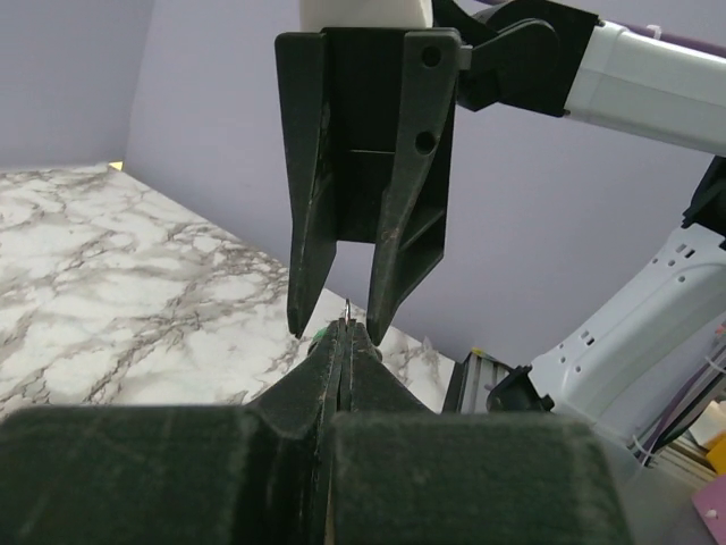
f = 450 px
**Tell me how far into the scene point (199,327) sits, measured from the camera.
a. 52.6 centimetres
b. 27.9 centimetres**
a.

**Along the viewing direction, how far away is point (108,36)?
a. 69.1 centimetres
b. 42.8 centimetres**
a.

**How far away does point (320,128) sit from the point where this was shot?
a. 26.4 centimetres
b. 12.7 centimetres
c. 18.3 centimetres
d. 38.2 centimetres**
c.

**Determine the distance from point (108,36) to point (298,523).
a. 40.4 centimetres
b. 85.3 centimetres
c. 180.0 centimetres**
b.

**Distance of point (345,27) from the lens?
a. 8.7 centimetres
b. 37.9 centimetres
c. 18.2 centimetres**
c.

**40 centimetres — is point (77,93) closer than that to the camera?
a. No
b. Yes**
a.

